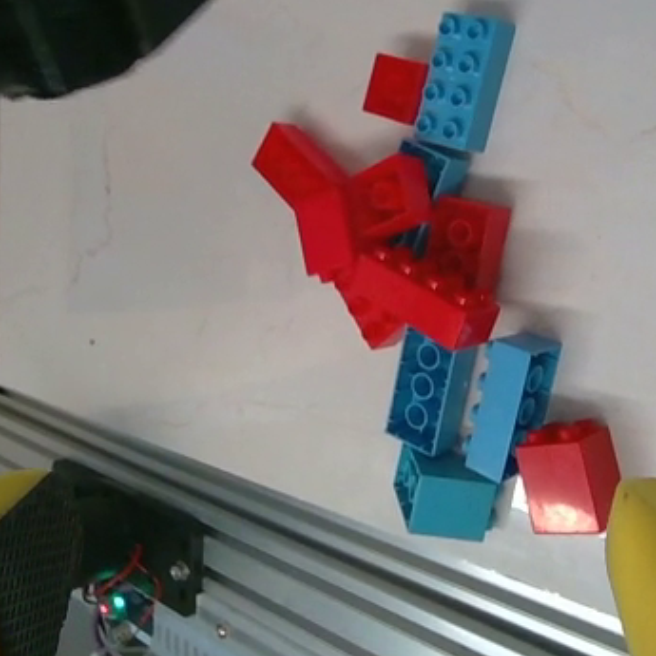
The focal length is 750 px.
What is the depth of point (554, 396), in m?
0.352
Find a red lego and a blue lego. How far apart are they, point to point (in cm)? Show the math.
Red lego: pixel (567, 459), depth ≈ 31.5 cm
Blue lego: pixel (516, 386), depth ≈ 33.1 cm
Offset across the image ≈ 3.3 cm
Depth offset = 33.1 - 31.5 = 1.6 cm
Total distance = sqrt(offset across the image^2 + depth offset^2) = sqrt(3.3^2 + 1.6^2) = 3.7 cm
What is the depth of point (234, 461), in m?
0.506
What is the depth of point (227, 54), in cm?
50.5
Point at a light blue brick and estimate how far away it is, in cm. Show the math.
Pixel: (432, 373)
Opposite edges: (393, 387), (464, 401)
Apparent span = sqrt((464 - 393)^2 + (401 - 387)^2) = 72 px
Actual span ≈ 3.7 cm
Depth = focal length * actual span / apparent span = 750 * 3.7 / 72 = 38.5 cm
